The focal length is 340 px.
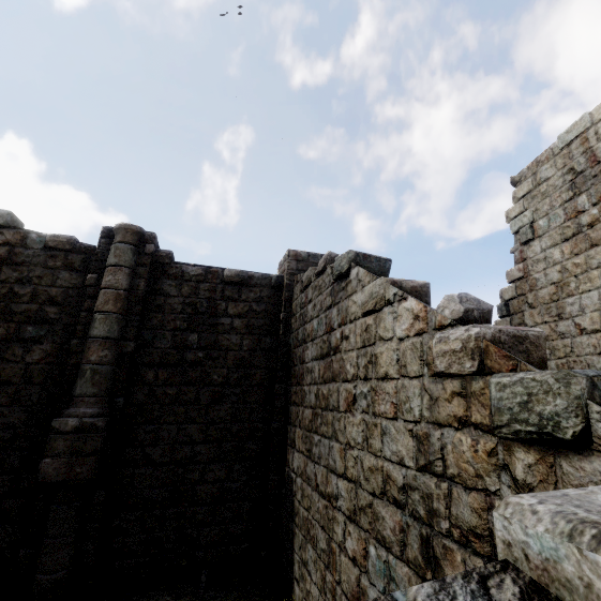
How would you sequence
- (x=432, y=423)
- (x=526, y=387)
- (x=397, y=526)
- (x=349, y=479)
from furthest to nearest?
(x=349, y=479)
(x=397, y=526)
(x=432, y=423)
(x=526, y=387)

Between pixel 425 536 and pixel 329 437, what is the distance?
269 cm

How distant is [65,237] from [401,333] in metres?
9.06

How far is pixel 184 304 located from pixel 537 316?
895cm

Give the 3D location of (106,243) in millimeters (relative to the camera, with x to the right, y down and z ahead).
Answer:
(-5009, -1461, 9207)

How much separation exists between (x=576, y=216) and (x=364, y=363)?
5967 millimetres

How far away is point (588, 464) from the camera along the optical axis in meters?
1.99

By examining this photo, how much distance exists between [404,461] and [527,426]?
68.7 inches

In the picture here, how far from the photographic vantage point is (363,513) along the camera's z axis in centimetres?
440

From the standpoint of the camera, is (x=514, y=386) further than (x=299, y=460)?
No

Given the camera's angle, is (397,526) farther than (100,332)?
No

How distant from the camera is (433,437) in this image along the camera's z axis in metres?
3.34

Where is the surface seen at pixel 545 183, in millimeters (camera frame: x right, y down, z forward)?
(5843, -2763, 7895)

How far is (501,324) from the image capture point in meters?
8.94

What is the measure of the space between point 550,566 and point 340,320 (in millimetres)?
5181

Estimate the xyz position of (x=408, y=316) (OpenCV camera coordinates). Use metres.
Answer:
(1.31, 0.20, 4.05)

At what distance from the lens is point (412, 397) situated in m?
3.74

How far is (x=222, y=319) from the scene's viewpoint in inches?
384

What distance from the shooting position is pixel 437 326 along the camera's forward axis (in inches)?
138

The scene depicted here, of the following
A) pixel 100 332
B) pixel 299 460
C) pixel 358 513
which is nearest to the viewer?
pixel 358 513

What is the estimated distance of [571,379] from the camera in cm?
208

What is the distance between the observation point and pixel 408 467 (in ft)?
11.9

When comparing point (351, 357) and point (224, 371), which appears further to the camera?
point (224, 371)
